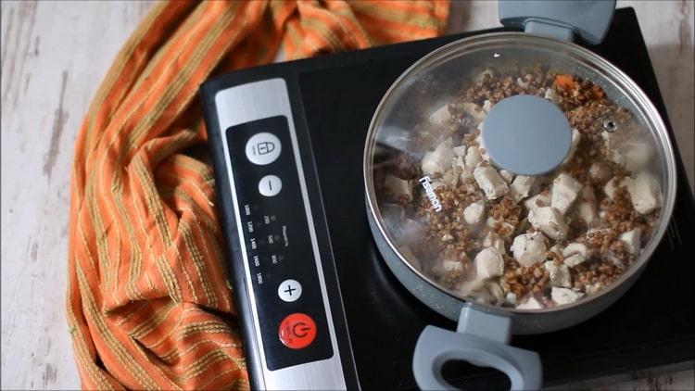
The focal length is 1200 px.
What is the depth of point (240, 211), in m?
1.051
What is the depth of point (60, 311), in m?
1.156
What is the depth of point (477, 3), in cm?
122.8
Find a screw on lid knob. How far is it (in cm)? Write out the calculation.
Pixel: (526, 134)
Endpoints: (485, 125), (569, 145)
Size in pixels = sqrt((569 - 485)^2 + (145 - 125)^2) = 86 px
Physical size: about 6.5 cm
Depth = focal length * physical size / size in pixels = 1200 * 6.5 / 86 = 90.7 cm
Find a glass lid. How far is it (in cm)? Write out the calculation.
Pixel: (518, 171)
Endpoints: (368, 144), (671, 202)
Size in pixels = sqrt((671 - 368)^2 + (202 - 144)^2) = 309 px
Physical size: about 24.3 cm
Depth = focal length * physical size / size in pixels = 1200 * 24.3 / 309 = 94.4 cm
